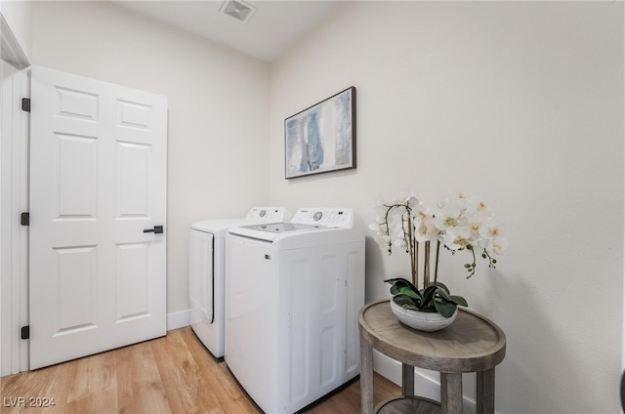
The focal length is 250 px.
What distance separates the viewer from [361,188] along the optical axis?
1720 mm

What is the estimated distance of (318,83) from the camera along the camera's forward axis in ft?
6.82

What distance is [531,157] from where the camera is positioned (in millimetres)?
1026

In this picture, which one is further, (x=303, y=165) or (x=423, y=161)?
(x=303, y=165)

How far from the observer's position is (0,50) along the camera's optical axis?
1.41 metres

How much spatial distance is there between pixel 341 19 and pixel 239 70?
44.6 inches

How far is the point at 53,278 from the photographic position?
1656 millimetres

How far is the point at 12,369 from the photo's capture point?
1.54 metres

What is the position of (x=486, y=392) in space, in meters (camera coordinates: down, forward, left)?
(0.69, 0.95, -0.65)

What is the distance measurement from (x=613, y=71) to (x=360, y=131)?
112 centimetres

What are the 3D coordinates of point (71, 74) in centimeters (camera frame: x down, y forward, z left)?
(-89, 171, 162)

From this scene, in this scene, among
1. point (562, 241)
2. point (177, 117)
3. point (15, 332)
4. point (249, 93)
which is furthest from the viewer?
point (249, 93)

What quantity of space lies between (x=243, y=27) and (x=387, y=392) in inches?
112

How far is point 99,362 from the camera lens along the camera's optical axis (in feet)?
5.53

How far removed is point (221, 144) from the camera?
241 cm

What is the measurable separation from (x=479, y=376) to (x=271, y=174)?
7.40ft

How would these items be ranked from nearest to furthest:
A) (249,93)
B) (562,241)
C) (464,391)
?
(562,241) < (464,391) < (249,93)

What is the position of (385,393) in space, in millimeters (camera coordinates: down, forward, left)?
(1051, 1428, -409)

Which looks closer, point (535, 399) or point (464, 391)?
point (535, 399)

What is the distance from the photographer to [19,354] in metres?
1.56

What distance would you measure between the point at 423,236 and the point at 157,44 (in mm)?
2519

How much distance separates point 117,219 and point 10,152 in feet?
2.18

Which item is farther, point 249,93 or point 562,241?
point 249,93
